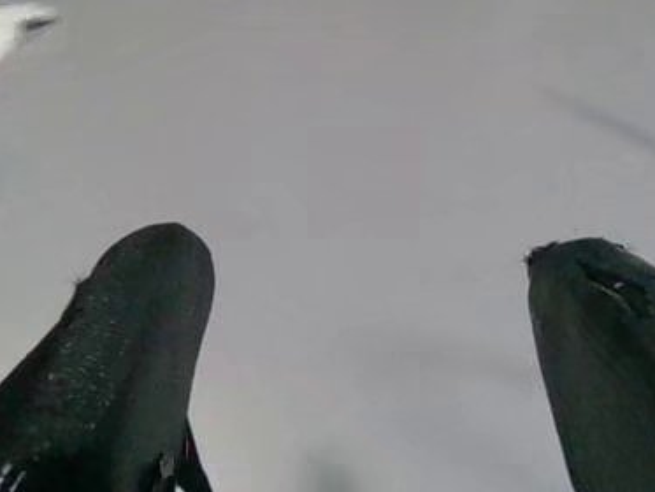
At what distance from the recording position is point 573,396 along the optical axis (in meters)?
0.089

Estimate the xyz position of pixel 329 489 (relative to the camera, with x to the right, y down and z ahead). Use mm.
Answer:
(0, 71, 211)

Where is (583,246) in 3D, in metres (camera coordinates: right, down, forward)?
(0.032, 0.000, 0.090)

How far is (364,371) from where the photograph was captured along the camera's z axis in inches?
9.56

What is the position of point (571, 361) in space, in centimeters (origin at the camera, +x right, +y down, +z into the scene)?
(3.0, 1.4, 8.9)

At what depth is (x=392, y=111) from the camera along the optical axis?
1.313ft

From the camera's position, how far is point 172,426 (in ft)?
0.268

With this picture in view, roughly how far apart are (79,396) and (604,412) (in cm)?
5.5

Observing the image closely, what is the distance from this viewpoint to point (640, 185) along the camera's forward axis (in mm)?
344

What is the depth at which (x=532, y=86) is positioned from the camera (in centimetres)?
42.7

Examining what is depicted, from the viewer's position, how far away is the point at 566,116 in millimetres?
397

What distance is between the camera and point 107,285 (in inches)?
3.14

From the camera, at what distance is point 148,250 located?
0.090 m
